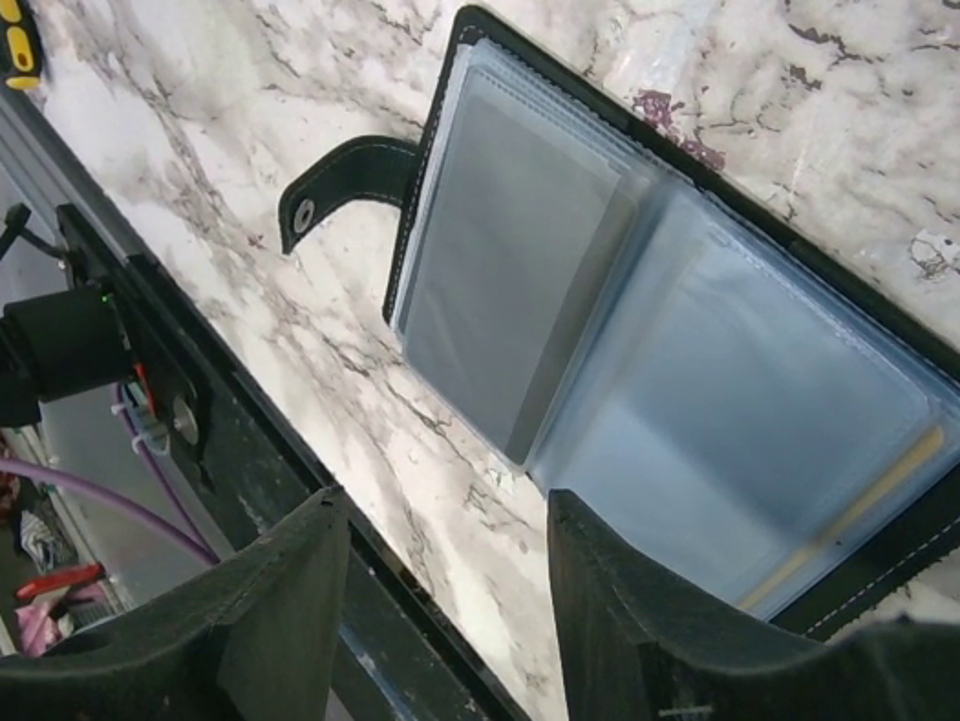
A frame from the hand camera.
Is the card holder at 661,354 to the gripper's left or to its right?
Right
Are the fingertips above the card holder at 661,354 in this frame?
No
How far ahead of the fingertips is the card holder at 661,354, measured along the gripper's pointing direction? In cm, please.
2.9 cm
